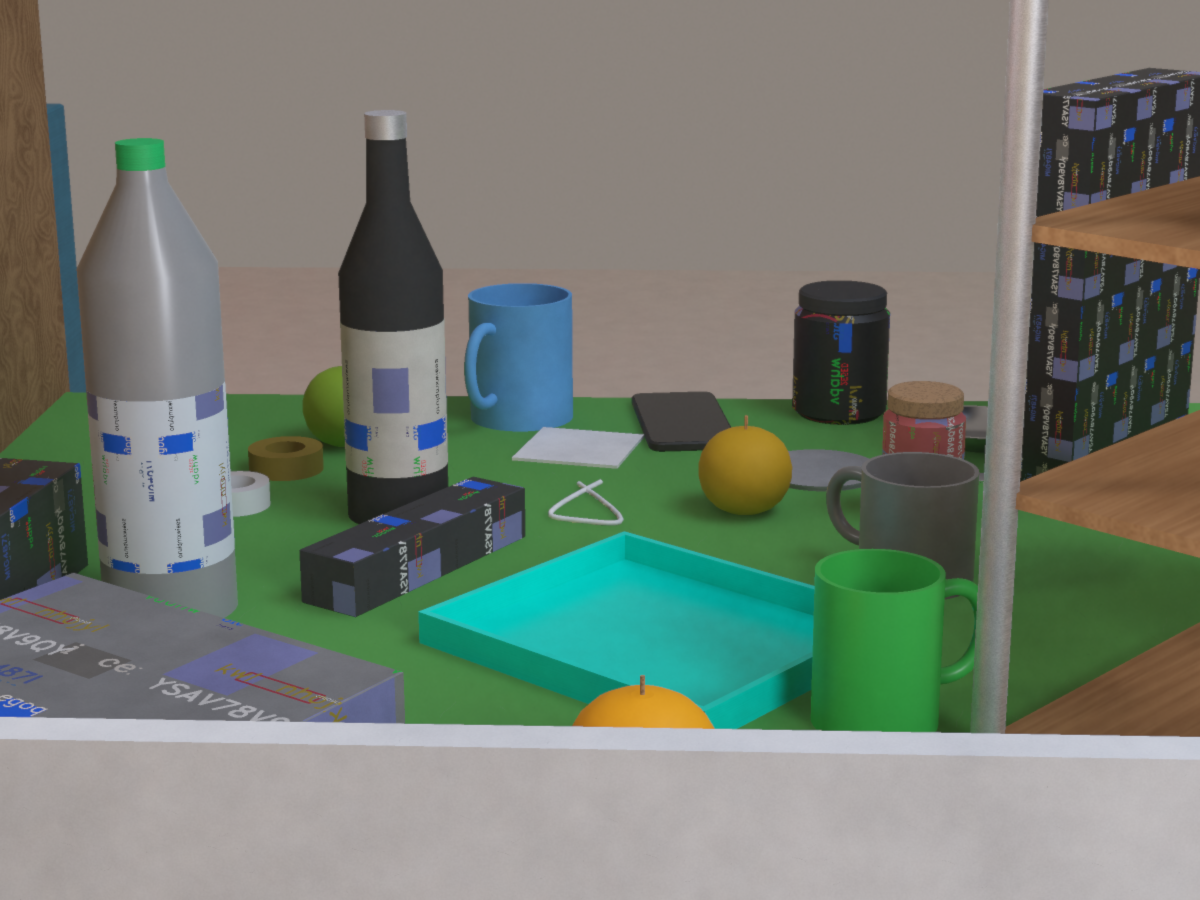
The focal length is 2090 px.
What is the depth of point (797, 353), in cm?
180.0
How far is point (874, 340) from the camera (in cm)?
177.5
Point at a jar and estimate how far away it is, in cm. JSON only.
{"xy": [841, 352], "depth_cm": 177.1}
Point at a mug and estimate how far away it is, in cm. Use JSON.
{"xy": [913, 509], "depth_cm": 138.3}
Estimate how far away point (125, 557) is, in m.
1.343
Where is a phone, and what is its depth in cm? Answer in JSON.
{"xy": [679, 419], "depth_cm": 178.4}
